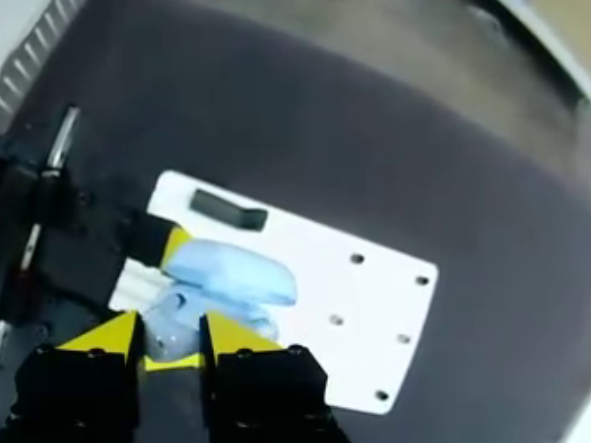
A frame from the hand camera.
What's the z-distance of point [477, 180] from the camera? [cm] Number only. 40.7
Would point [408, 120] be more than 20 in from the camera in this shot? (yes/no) No
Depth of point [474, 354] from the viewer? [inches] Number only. 15.1
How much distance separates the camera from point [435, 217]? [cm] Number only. 38.6
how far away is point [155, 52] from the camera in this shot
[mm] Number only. 336
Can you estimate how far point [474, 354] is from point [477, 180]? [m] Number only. 0.195
